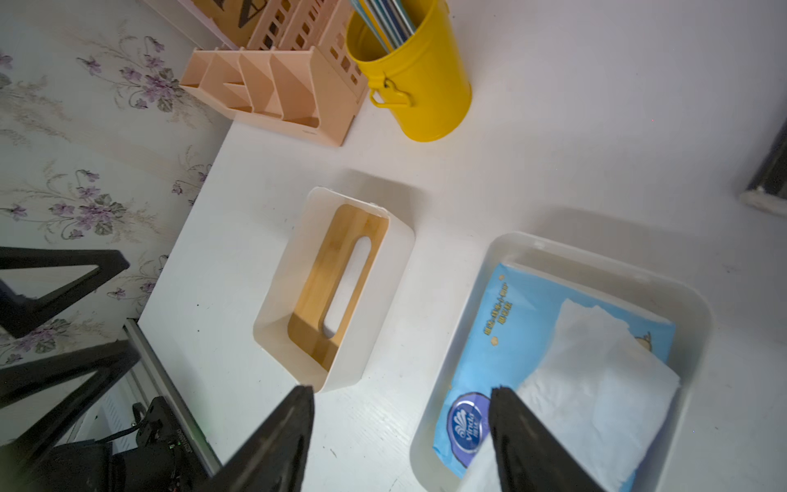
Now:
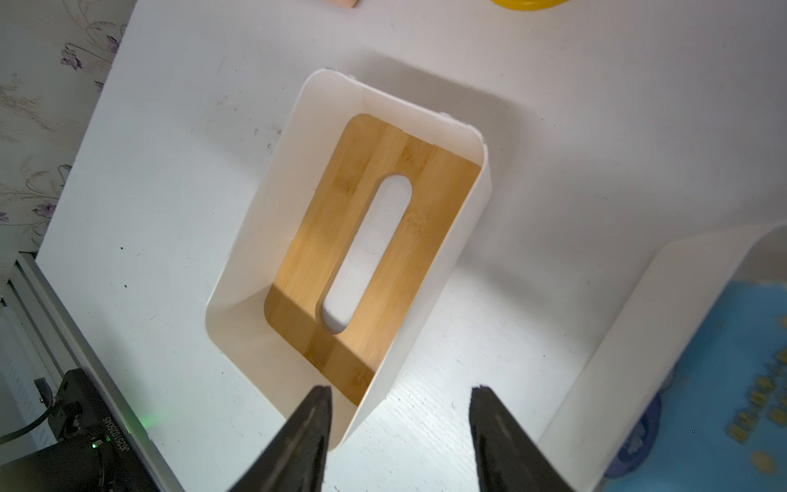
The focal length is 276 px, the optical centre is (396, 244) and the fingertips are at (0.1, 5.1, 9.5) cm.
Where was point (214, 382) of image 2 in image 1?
[254, 389]
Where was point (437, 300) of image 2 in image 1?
[389, 309]
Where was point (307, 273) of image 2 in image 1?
[314, 300]
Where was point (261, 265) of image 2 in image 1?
[285, 297]
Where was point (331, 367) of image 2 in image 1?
[327, 360]
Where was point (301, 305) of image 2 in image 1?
[309, 323]
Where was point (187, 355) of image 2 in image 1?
[237, 372]
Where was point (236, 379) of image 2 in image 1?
[269, 384]
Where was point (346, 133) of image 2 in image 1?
[335, 215]
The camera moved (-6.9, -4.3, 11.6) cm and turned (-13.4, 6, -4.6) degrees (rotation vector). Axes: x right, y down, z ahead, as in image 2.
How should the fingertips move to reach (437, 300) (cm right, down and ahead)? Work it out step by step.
In image 1: (389, 309)
Lens distortion: small
With the camera's turn undone = (389, 309) rotated by (13.4, -6, 4.6) degrees = (358, 242)
Shift in x = 358 - 437 = -79 px
Pixels from centre = 358 - 396 = -38 px
Depth = (focal length * move right - pixels from centre * move ahead) / shift = (276 * (-6.9) - (-38) * 11.6) / (-79) = (-1904.4 - (-440.8)) / (-79) = -1463.6 / (-79) = 18.5 cm
Right of the camera ~ 2.8 cm
Down from the camera ~ 3.5 cm
From the fingertips = (right, down, depth) - fingertips = (2.8, 3.5, 18.5) - (0.1, 5.1, 9.5) = (2.7, -1.6, 9.0) cm
Between the fingers? no
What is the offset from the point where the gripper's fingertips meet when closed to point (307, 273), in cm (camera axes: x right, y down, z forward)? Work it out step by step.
In image 1: (314, 300)
Lens distortion: small, but non-square pixels can throw off triangulation
Depth by eye ~ 21.3 cm
Right of the camera ~ -6.8 cm
Down from the camera ~ 2.1 cm
From the fingertips = (right, down, depth) - fingertips = (-6.8, 2.1, 21.3) - (0.1, 5.1, 9.5) = (-6.9, -3.0, 11.8) cm
Between the fingers? no
